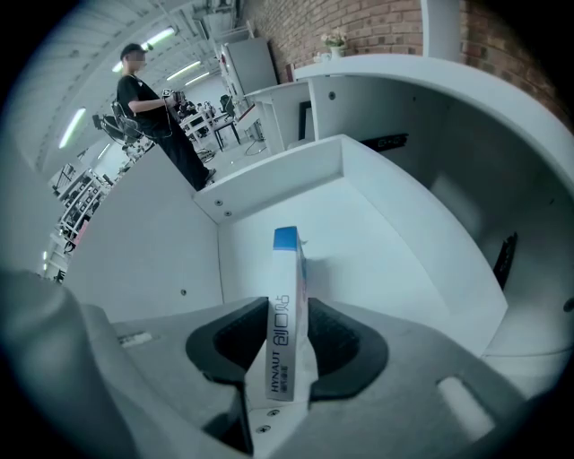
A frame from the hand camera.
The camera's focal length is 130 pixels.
Question: If you stretched a string from the point at (344, 172) straight to the point at (258, 164), how long would it be, in mm? No need to be exact.
Answer: 169

Question: Need to know the nearer one: the small box located at (285, 255) or the point at (258, 164).
Answer: small box located at (285, 255)

Question: closer to camera: the point at (356, 294) or the point at (306, 257)?
Answer: point at (356, 294)

Question: Checking: how far is the point at (234, 291) from my camera right now, in mm? No need to be exact.
Answer: 191

Question: Which is nearer to the camera, would you say: the point at (361, 117) or the point at (178, 307)?
Answer: point at (178, 307)

